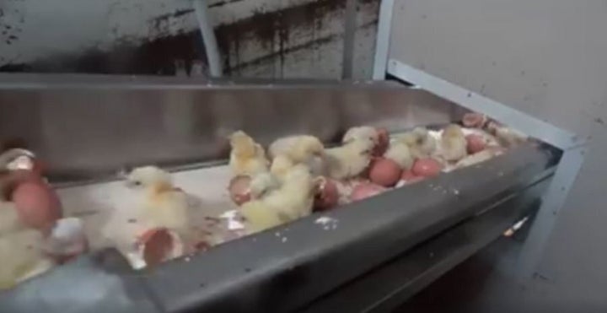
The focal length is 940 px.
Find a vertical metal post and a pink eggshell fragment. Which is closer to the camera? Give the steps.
Vertical metal post: pixel (550, 213), depth: about 114.5 cm
Pink eggshell fragment: pixel (37, 204), depth: about 93.6 cm
Depths: 93.6 < 114.5
Closer to the camera: pink eggshell fragment
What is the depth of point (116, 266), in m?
0.723
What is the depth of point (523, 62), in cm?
114.1
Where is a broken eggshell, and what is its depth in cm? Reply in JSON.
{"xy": [158, 246], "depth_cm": 93.4}
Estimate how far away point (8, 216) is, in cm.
92.3
